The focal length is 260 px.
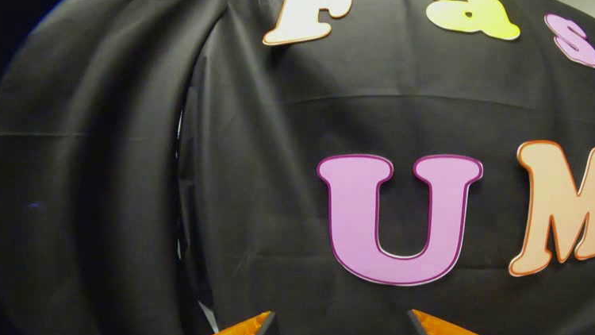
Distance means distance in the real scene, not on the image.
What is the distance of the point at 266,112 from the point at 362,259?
39.0 centimetres

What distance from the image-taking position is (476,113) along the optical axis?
373mm

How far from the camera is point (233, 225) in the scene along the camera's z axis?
0.502m

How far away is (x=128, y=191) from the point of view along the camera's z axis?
1.312ft

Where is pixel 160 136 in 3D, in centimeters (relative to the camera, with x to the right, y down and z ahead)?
(-28.5, -8.0, 46.8)

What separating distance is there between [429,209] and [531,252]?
242 mm

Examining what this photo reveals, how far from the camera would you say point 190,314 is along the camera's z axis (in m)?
0.445

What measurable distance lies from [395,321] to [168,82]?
0.747 meters

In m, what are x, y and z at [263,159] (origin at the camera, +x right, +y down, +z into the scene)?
(-0.070, -0.020, 0.520)

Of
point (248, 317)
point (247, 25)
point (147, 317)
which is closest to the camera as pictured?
point (147, 317)

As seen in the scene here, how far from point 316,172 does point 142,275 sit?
1.378ft

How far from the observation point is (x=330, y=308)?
0.437 meters

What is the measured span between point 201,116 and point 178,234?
0.943 feet

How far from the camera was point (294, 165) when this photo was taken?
50.5 centimetres

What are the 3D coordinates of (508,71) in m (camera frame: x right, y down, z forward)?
(0.408, -0.248, 0.347)

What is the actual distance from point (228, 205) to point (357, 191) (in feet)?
0.863

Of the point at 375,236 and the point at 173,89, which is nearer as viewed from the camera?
the point at 375,236

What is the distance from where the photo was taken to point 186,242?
1.601 feet

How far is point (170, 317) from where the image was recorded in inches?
15.51

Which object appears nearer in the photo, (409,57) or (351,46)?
(409,57)

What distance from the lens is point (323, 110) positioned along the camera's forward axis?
1.625ft

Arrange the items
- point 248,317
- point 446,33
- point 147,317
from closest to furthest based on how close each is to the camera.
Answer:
point 147,317, point 446,33, point 248,317

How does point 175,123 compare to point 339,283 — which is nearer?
point 339,283
